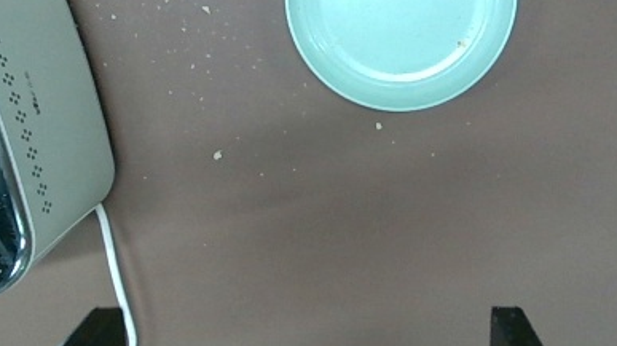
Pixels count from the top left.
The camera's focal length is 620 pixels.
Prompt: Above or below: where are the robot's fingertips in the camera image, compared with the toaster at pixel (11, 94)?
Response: below

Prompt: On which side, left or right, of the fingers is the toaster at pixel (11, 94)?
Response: left

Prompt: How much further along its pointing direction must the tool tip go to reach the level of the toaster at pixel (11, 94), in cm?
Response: 24.8 cm

